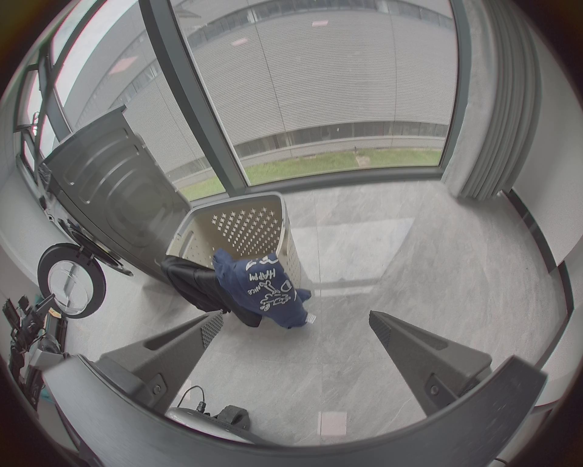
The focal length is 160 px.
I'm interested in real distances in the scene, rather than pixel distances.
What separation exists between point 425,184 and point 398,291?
78.3 centimetres

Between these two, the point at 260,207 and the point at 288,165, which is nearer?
the point at 260,207

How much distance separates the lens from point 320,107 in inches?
26.88

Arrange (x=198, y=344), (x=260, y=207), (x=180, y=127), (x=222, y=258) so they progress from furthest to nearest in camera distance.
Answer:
(x=180, y=127), (x=260, y=207), (x=222, y=258), (x=198, y=344)

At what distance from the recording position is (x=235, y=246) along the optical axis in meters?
0.69

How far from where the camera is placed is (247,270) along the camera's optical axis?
30.3 cm

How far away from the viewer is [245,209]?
0.51 metres

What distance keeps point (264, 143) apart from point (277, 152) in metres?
0.09

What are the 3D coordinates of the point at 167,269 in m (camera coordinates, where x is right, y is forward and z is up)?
(-0.347, 0.359, -0.101)

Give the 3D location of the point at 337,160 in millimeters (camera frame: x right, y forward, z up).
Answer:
(283, 926, 458)

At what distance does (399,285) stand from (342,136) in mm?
822

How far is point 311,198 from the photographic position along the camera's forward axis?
0.95 meters

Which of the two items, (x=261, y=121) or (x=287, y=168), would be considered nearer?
(x=261, y=121)

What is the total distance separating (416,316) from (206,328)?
0.67m

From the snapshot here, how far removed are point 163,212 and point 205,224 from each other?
220mm

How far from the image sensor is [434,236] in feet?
1.99

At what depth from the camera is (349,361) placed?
41.4 cm

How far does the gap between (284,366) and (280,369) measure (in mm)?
20

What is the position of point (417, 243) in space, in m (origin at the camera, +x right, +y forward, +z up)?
(0.576, 0.610, -0.052)

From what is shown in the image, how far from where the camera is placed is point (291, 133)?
0.81 meters

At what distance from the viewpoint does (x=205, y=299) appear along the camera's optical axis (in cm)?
42.5

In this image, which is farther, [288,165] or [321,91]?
[288,165]

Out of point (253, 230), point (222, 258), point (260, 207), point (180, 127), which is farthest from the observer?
point (180, 127)
